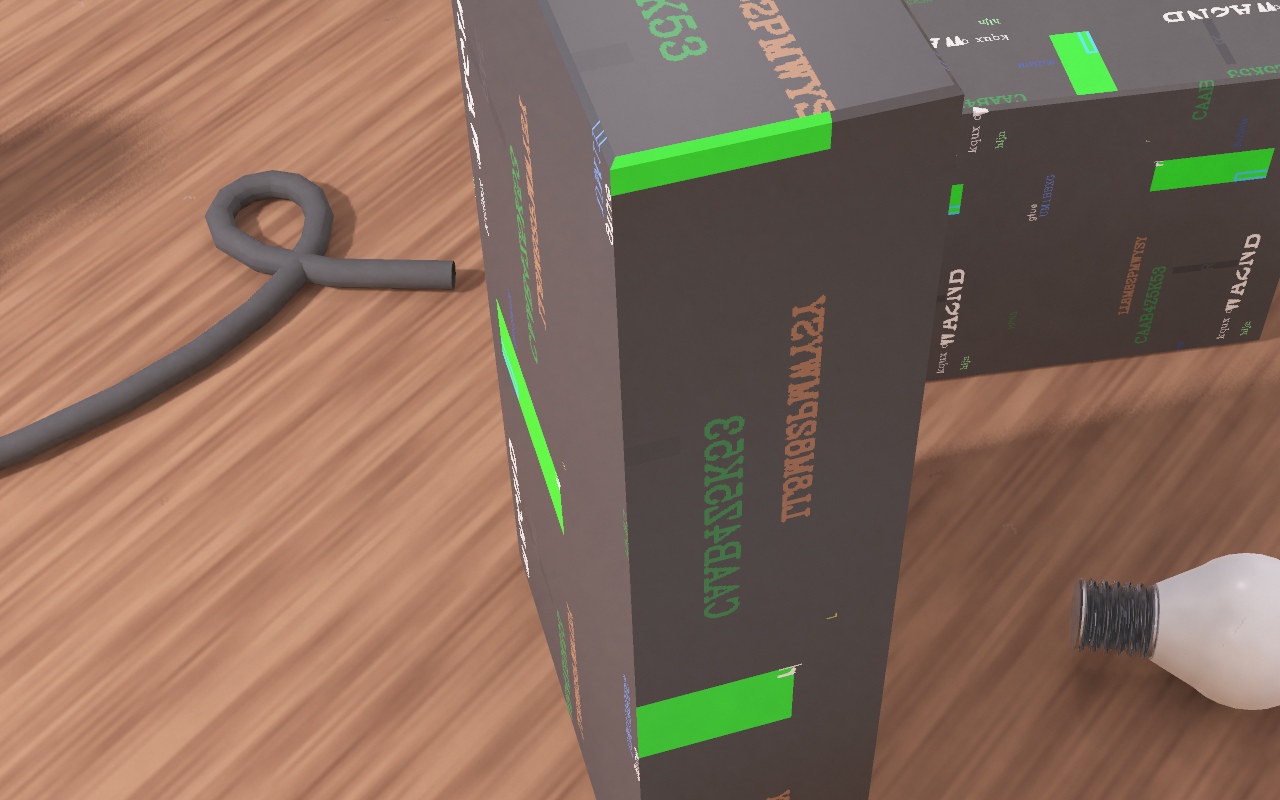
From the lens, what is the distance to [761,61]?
186mm

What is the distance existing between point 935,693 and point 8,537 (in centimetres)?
18.9

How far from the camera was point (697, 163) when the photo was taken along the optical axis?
0.589 feet

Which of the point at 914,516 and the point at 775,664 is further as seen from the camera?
the point at 914,516

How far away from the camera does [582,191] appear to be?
195mm

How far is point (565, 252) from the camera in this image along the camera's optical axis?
0.711ft

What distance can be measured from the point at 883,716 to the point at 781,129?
0.19 m

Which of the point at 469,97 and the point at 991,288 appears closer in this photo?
the point at 469,97

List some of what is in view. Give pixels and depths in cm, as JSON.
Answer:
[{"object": "bulb", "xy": [1194, 626], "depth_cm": 32.8}]

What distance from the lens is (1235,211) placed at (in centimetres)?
37.1

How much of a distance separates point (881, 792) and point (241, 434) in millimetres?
155

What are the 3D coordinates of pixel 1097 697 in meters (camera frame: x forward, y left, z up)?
(0.345, -0.085, -0.056)

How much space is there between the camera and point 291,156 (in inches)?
17.79

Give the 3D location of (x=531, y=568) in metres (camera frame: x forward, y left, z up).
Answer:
(0.351, 0.021, -0.032)

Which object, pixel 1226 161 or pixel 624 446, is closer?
pixel 624 446

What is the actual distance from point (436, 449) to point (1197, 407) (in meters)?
0.16

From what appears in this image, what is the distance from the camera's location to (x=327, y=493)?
15.02 inches

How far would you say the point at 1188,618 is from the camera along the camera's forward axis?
329 millimetres
